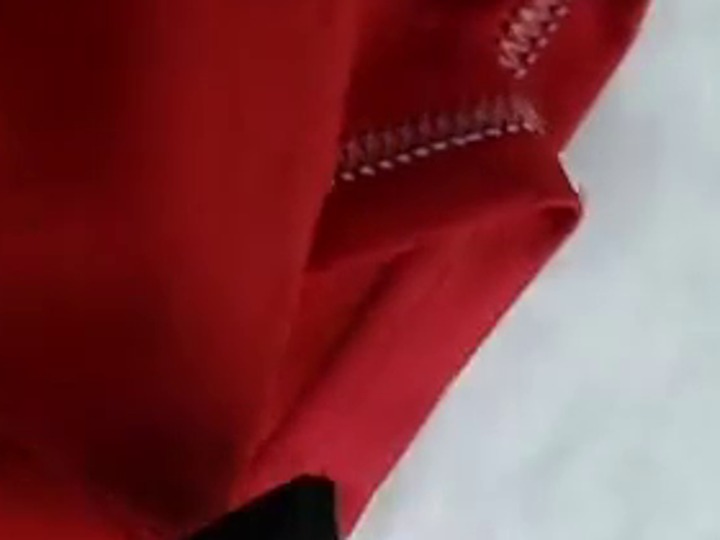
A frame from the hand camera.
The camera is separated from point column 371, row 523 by 16.4 centimetres.
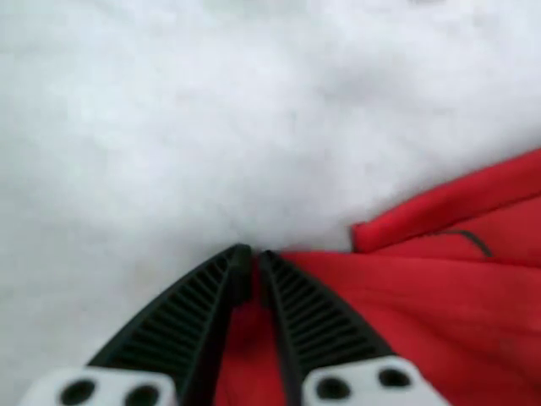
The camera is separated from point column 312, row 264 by 14.0 centimetres.
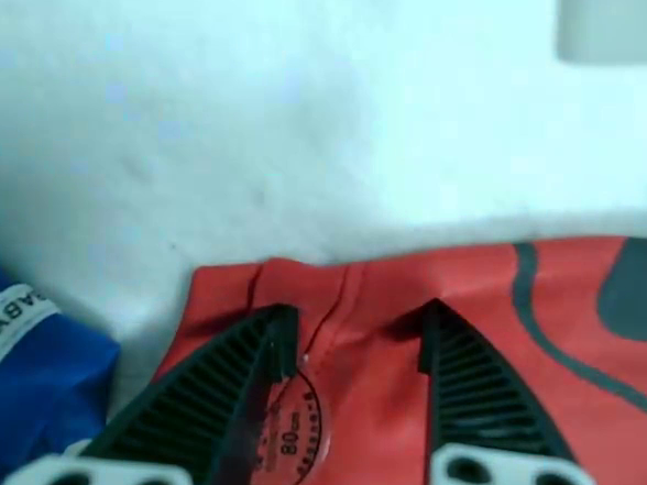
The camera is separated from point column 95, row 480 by 7.2 centimetres.
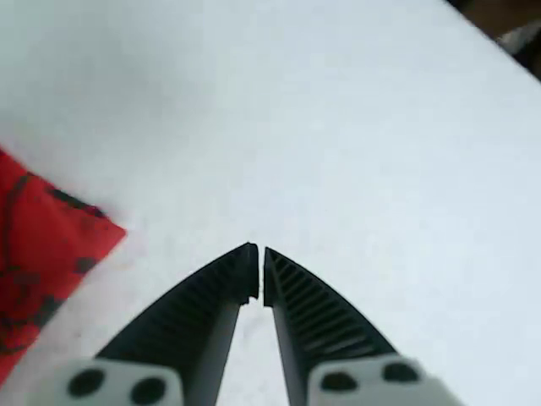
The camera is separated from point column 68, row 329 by 21.9 centimetres.
